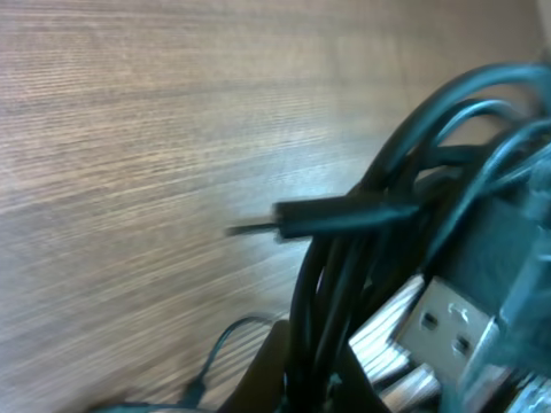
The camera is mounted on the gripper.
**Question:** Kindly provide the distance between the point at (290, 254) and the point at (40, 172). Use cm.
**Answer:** The direct distance between the point at (290, 254) and the point at (40, 172) works out to 17.7 centimetres.

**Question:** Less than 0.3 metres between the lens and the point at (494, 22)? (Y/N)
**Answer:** N

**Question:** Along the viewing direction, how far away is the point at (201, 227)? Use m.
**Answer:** In camera coordinates, the point at (201, 227) has a depth of 0.268 metres.

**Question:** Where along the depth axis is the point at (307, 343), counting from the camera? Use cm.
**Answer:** From the viewpoint of this photo, the point at (307, 343) is 8.0 centimetres away.

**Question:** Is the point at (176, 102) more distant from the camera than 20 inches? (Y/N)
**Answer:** N

